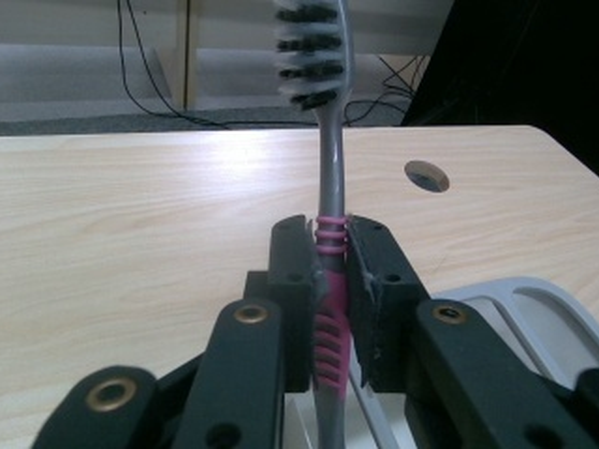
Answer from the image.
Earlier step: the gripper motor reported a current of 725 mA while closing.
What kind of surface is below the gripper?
It is a light wood-grain tabletop.

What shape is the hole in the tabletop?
Round

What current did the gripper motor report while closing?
725 mA

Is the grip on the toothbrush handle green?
No, it's pink.

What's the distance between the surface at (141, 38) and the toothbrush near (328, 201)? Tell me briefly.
Close to 1.349m.

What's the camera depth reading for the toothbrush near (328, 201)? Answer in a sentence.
It's about 0.101m away.

